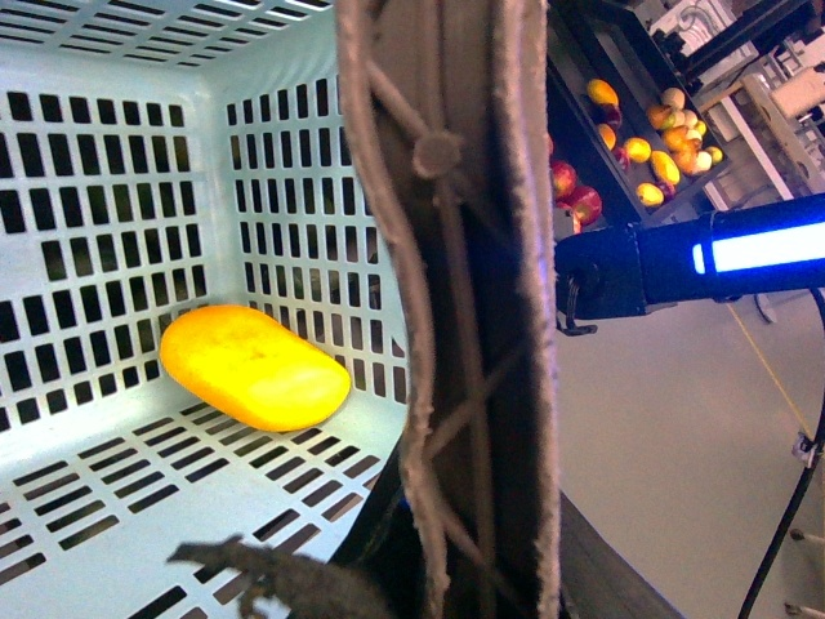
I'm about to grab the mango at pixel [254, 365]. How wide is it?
6.2 centimeters
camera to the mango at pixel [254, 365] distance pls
29.5 centimeters
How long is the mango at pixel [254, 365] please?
10.6 centimeters
